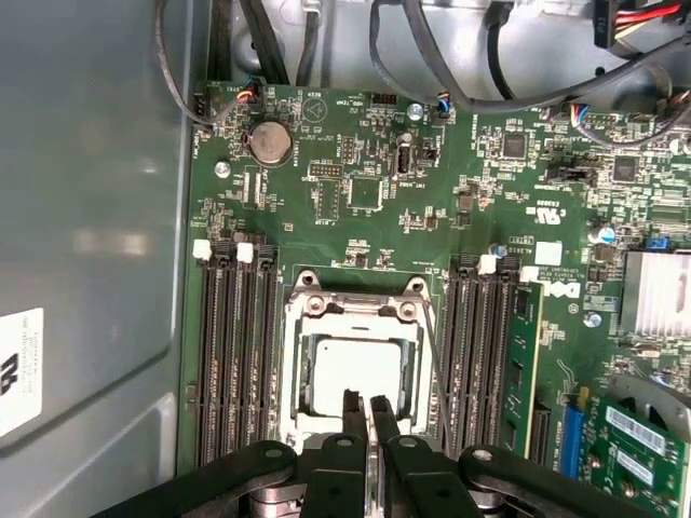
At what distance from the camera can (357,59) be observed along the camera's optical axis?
23.3 centimetres

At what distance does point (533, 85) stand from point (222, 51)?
172 millimetres

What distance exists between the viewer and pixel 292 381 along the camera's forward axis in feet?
0.733

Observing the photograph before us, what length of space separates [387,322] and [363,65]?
0.140 meters

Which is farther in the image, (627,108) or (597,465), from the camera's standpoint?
(627,108)

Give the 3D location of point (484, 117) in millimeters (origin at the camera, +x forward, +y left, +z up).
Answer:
(220, -73, 78)

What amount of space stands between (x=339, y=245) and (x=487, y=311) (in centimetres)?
8.4

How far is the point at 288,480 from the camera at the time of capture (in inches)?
4.10

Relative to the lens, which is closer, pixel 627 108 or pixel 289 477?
pixel 289 477

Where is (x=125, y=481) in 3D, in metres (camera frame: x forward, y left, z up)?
(0.186, 0.095, -0.094)

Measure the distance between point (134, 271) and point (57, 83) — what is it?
7.6 centimetres

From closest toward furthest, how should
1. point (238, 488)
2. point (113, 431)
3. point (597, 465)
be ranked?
1. point (238, 488)
2. point (113, 431)
3. point (597, 465)

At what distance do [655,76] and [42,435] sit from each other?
11.90 inches

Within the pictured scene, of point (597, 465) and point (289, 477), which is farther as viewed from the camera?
point (597, 465)

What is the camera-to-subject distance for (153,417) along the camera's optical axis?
21.0 centimetres

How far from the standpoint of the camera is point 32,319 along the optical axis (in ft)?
0.377

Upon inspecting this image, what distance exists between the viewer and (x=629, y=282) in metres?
0.220

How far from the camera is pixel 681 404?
163 millimetres

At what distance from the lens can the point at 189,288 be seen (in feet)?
0.723

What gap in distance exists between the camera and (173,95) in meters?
0.185

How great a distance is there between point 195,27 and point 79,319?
0.520 ft

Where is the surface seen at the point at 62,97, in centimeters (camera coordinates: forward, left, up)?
(12.1, 8.0, 4.8)

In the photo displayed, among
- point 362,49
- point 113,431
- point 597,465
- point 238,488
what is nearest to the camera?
point 238,488
